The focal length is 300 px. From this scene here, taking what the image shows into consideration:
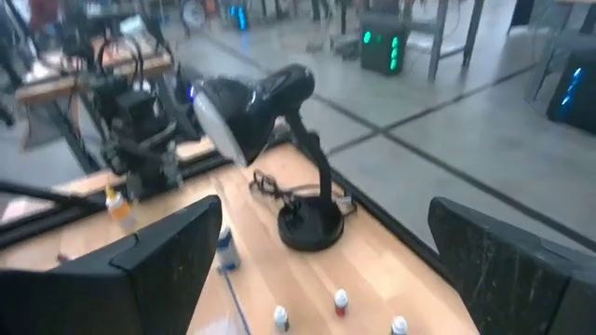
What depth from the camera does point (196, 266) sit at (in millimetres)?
89

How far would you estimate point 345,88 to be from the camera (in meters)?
3.372

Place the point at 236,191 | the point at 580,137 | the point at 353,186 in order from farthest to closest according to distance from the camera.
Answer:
the point at 580,137, the point at 236,191, the point at 353,186

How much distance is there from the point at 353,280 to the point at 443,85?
319.8cm

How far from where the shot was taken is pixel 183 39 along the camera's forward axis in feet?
16.980

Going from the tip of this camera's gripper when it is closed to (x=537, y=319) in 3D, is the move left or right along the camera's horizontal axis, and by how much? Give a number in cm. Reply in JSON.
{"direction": "right", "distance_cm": 4.0}

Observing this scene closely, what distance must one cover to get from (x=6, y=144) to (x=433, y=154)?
12.900 feet

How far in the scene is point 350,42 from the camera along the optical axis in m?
4.080

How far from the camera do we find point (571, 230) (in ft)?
4.968

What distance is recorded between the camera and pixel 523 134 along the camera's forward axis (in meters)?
2.254

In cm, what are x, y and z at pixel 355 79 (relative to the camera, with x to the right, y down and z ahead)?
(67.5, -104.4, 354.3)

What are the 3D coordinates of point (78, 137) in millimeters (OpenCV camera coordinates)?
(-1372, -193, 1865)

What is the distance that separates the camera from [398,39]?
10.539 ft

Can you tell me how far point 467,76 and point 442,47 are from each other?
0.439 metres

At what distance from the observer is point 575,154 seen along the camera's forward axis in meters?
1.994

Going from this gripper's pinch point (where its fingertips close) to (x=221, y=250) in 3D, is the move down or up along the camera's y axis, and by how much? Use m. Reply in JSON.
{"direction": "down", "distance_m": 0.118}

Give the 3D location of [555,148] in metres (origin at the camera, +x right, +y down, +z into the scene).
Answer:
(1.795, -0.137, 2.074)

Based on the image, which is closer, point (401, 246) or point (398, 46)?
point (401, 246)

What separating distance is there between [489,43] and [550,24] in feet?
3.832

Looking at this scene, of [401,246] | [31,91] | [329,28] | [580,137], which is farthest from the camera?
[329,28]

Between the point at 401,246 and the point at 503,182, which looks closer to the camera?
the point at 401,246

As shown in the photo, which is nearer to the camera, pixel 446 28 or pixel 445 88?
pixel 445 88

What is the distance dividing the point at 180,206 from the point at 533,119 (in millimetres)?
2813

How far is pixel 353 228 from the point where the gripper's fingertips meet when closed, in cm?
49.1

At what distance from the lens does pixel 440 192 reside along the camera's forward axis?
72.56 inches

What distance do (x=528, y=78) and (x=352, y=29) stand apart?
8.047 feet

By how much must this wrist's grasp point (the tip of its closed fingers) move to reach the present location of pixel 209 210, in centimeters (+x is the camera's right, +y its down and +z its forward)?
(-3.9, -0.5, -1.2)
